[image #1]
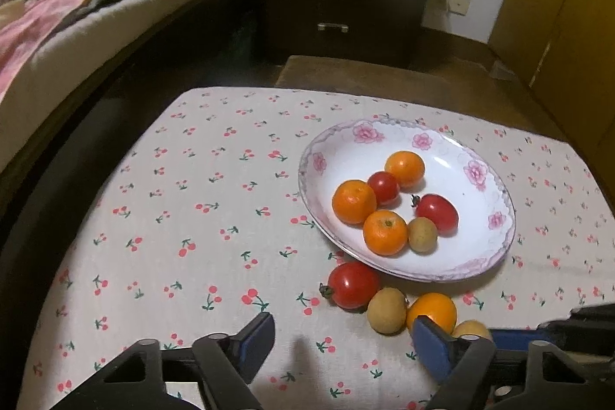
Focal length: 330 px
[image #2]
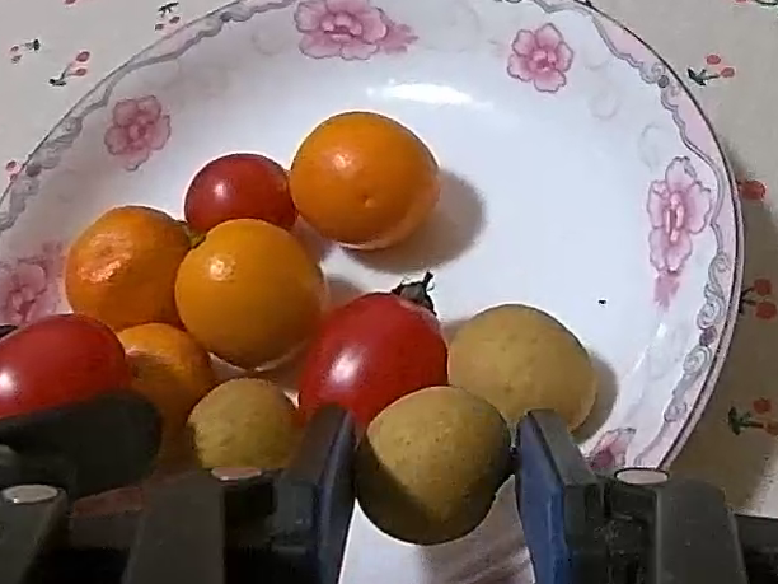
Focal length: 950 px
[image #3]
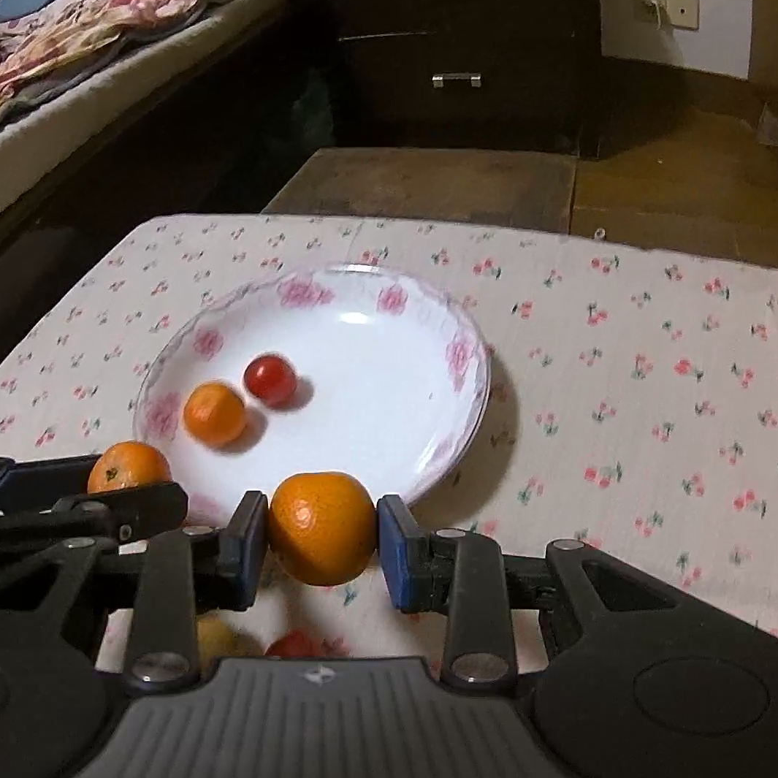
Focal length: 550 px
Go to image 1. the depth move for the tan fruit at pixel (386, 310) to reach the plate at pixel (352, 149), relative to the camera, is farther
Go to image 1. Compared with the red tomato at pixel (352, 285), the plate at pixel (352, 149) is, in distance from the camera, farther.
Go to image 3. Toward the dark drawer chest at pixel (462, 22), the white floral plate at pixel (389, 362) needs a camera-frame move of 21.9 cm right, 63.6 cm up and 50.1 cm forward.
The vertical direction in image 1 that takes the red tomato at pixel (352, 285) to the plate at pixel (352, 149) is up.
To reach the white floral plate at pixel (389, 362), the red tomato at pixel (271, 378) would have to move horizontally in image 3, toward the right.
